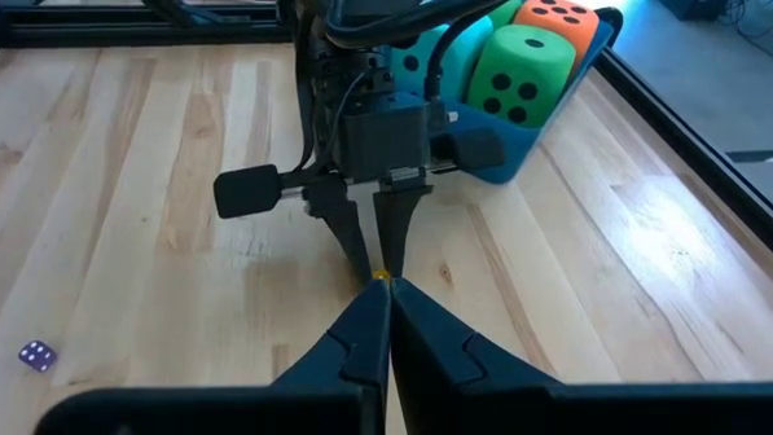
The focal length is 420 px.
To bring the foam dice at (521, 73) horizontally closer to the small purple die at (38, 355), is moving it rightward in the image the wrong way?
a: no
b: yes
b
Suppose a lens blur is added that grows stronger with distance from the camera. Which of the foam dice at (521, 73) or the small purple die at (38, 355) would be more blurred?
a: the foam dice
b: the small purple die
a
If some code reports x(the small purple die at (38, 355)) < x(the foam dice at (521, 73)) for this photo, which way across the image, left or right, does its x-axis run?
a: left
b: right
b
